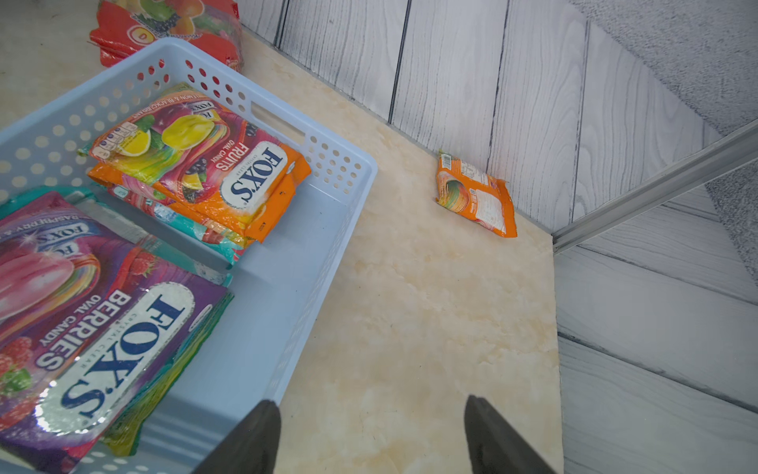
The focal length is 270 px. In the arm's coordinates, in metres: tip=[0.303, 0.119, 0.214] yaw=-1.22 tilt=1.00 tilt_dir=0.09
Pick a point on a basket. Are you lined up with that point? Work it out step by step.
Basket: at (241, 369)
Going straight down, the gripper lands at: (298, 403)
Error right in the picture: about -0.057 m
Error up in the picture: about 0.026 m
Picture right, in the arm's axes = (cos(yaw), sin(yaw)) = (cos(-1.22), sin(-1.22)) = (0.344, -0.939)
Picture up, in the arm's axes = (-sin(yaw), cos(yaw)) = (0.939, 0.344)
Move = error right * picture right + error up * picture up = -0.057 * (0.344, -0.939) + 0.026 * (0.939, 0.344) = (0.005, 0.062) m
Goal = tip + move = (0.303, 0.119) + (0.005, 0.062) = (0.308, 0.181) m
Distance to move = sqrt(0.005^2 + 0.062^2) = 0.062 m
Lined up (within 0.02 m)? 0.062 >= 0.02, so no
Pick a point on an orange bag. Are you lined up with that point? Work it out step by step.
Orange bag: at (475, 194)
Going straight down, the gripper lands at: (298, 403)
Error right in the picture: about 0.260 m
Error up in the picture: about 0.305 m
Picture right, in the arm's axes = (cos(yaw), sin(yaw)) = (cos(-1.22), sin(-1.22)) = (0.344, -0.939)
Picture up, in the arm's axes = (-sin(yaw), cos(yaw)) = (0.939, 0.344)
Move = error right * picture right + error up * picture up = 0.260 * (0.344, -0.939) + 0.305 * (0.939, 0.344) = (0.376, -0.139) m
Goal = tip + move = (0.303, 0.119) + (0.376, -0.139) = (0.679, -0.020) m
Distance to move = sqrt(0.376^2 + (-0.139)^2) = 0.401 m
Lined up (within 0.02 m)? 0.401 >= 0.02, so no
